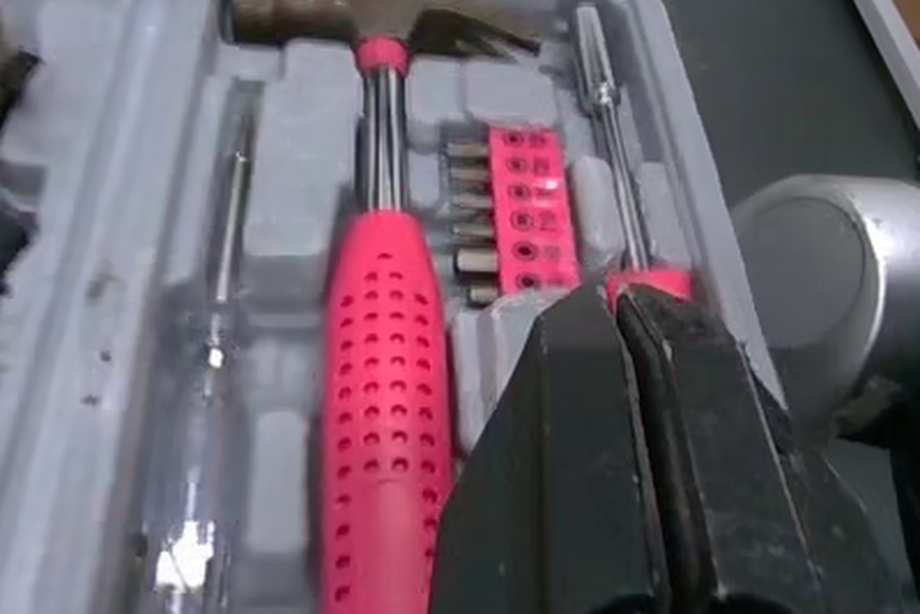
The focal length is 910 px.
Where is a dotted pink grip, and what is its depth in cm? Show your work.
Position in the image: (525, 157)
Endpoints: (492, 211), (568, 204)
Size in the image = √((568 − 492)² + (211 − 204)²) = 76 px
True size ≈ 1.6 cm
Distance from the camera = focal length × true size ÷ size in the image = 910 × 1.6 ÷ 76 = 19.2 cm
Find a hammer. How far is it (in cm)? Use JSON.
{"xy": [387, 403], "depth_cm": 14.8}
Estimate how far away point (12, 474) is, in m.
0.128
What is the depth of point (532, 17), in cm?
23.0
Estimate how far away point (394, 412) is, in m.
0.148
